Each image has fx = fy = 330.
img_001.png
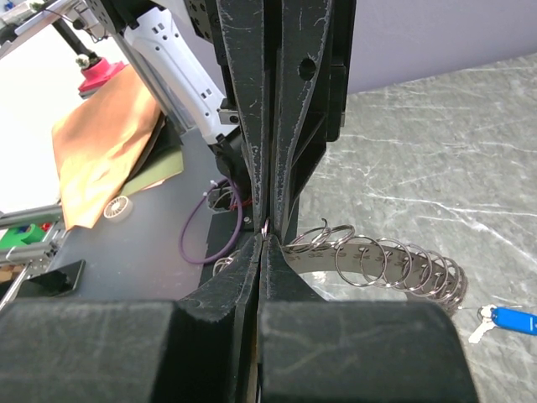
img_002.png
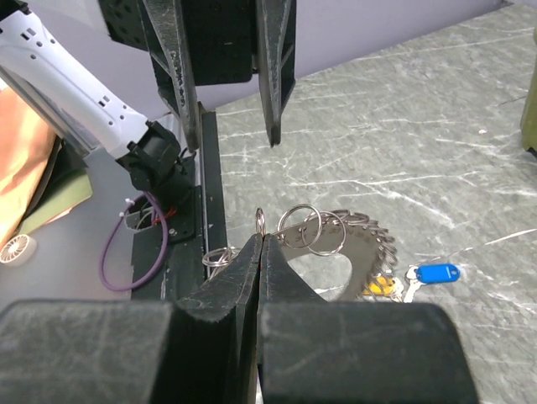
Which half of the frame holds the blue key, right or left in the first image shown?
Right.

